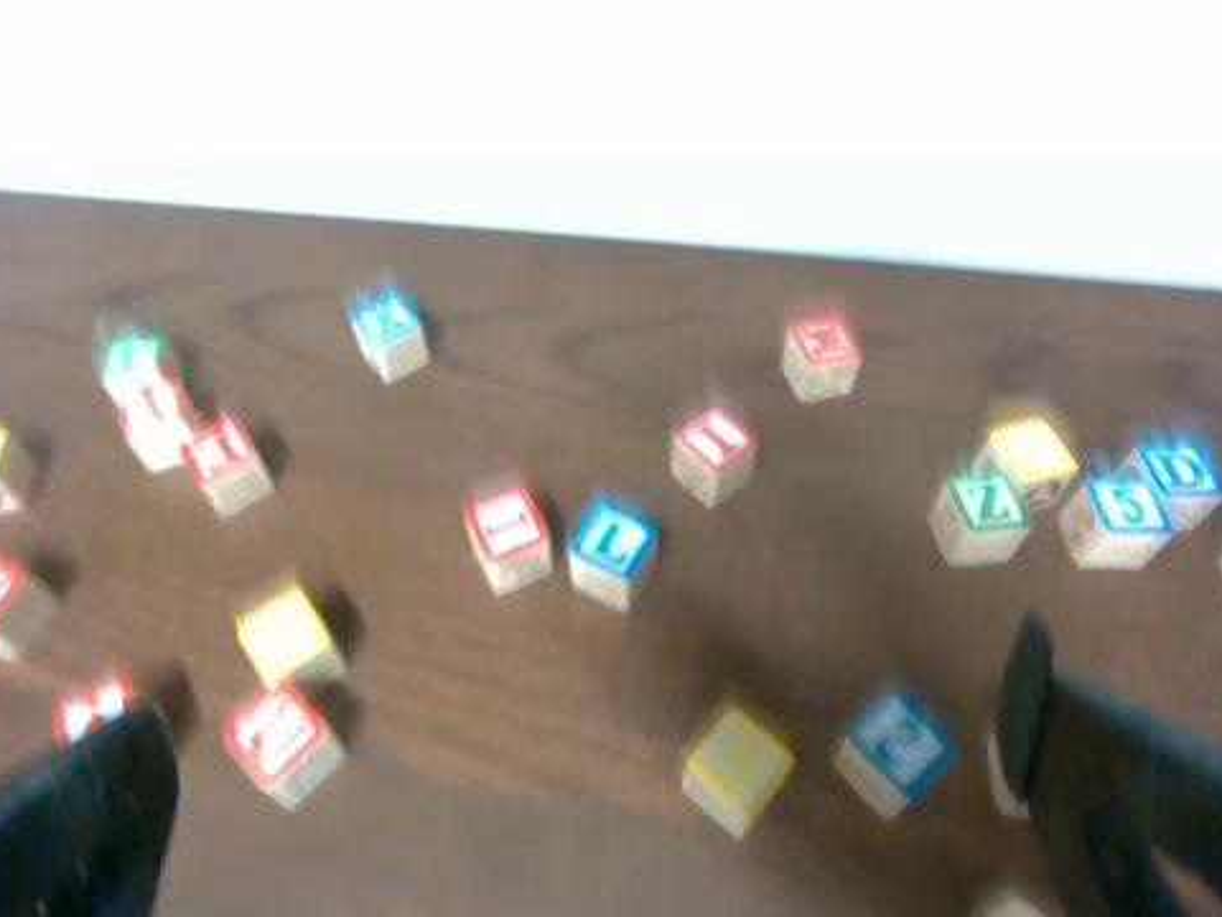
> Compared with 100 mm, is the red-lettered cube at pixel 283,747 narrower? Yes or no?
yes
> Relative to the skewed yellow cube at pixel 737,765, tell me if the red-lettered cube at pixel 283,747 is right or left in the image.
left
